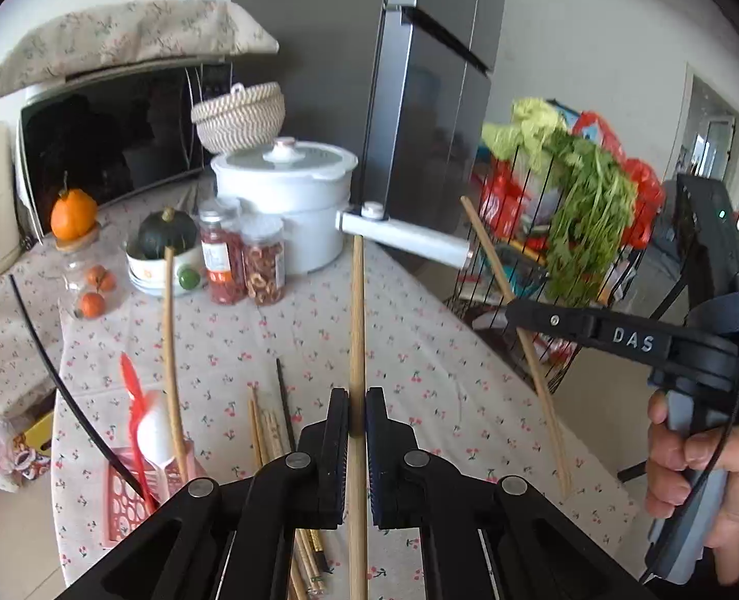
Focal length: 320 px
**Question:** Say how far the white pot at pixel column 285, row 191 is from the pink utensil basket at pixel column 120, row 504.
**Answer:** 0.392 meters

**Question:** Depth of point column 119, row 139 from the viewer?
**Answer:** 0.373 meters

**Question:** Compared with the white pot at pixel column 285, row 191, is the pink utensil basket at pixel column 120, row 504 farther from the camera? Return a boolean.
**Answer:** false

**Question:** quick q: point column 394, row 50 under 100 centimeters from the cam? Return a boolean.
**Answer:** true

